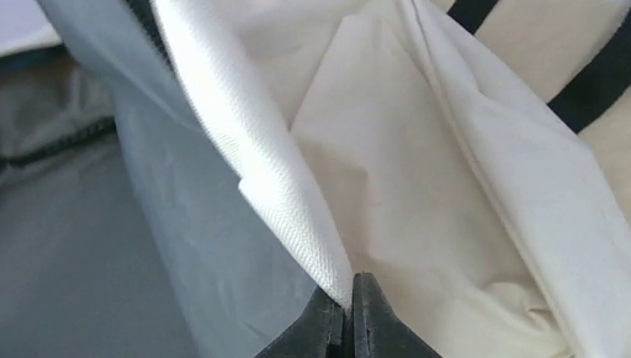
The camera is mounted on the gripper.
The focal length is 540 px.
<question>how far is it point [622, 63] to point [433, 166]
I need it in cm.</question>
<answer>Approximately 11.9 cm.</answer>
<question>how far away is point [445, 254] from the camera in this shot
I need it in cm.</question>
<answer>It's roughly 25.1 cm from the lens.</answer>
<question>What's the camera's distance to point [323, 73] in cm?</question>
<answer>Depth: 30.2 cm.</answer>
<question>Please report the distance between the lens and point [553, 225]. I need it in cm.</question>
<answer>It's 22.8 cm away.</answer>
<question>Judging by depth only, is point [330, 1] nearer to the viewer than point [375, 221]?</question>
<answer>No.</answer>
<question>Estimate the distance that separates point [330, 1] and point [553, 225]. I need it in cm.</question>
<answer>My estimate is 17.5 cm.</answer>
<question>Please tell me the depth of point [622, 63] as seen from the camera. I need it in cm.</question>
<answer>Maybe 28.1 cm.</answer>
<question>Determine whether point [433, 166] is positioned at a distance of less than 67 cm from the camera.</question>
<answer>Yes.</answer>
